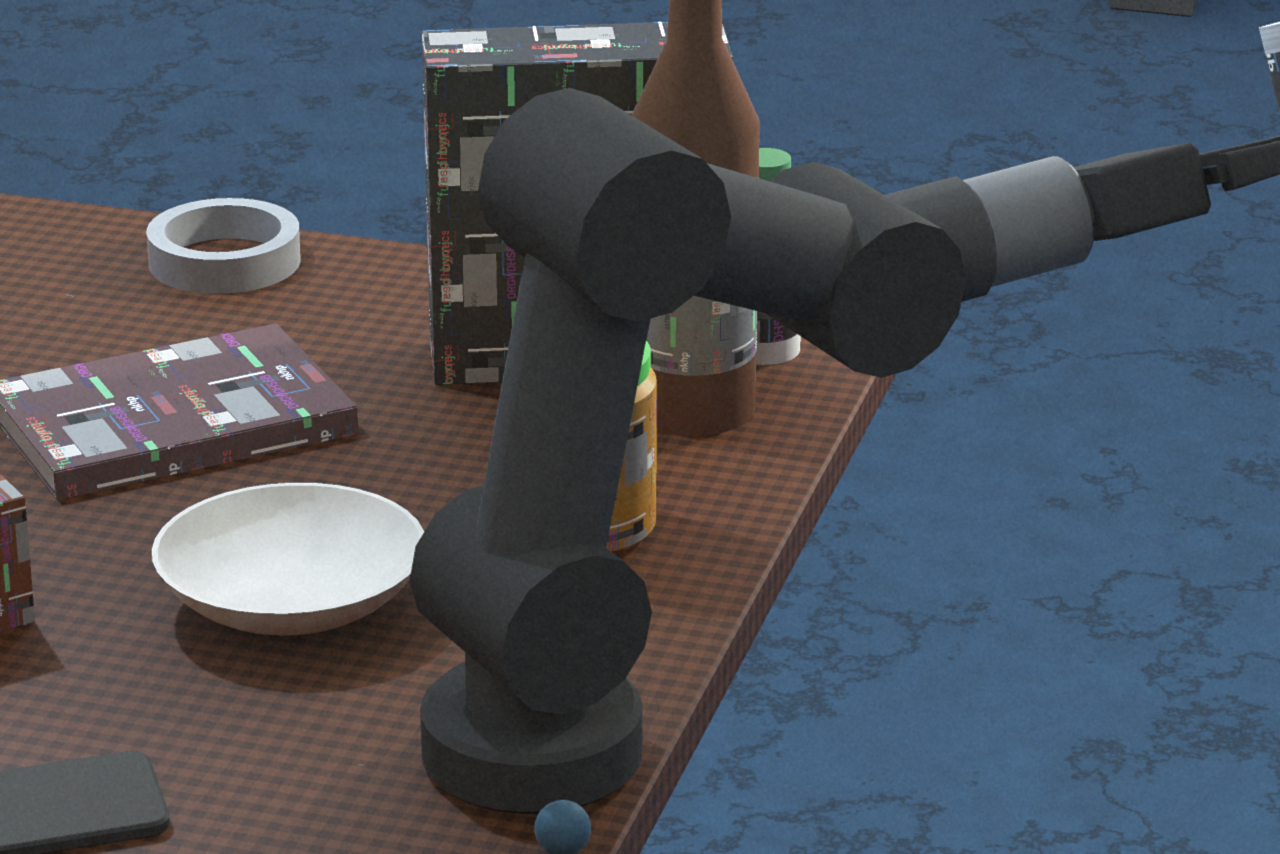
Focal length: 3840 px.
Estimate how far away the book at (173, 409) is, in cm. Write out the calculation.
Actual size ≈ 19.3 cm
Edge pixels: (12, 443), (329, 378)
Size in the image = sqrt((329 - 12)^2 + (443 - 378)^2) = 324 px
Depth = focal length * actual size / size in the image = 3840 * 19.3 / 324 = 228.7 cm
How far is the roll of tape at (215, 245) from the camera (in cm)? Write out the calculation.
Actual size ≈ 9.7 cm
Edge pixels: (148, 250), (299, 241)
Size in the image = sqrt((299 - 148)^2 + (250 - 241)^2) = 151 px
Depth = focal length * actual size / size in the image = 3840 * 9.7 / 151 = 246.7 cm
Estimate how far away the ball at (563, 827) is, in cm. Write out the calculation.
Actual size ≈ 2.7 cm
Edge pixels: (535, 827), (590, 827)
Size in the image = 590 - 535 = 55 px
Depth = focal length * actual size / size in the image = 3840 * 2.7 / 55 = 188.5 cm
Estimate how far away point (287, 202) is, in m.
4.85
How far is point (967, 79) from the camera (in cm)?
522.5
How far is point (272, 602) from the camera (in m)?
2.10
